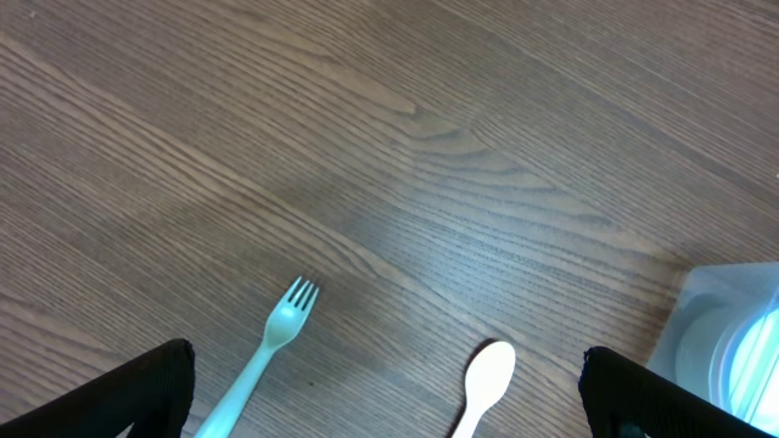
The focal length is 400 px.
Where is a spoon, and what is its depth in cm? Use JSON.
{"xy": [491, 369], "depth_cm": 30.5}
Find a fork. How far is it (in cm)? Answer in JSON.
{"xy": [290, 312], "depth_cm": 29.8}
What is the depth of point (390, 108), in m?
0.325
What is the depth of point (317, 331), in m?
0.305
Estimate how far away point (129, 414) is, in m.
0.073
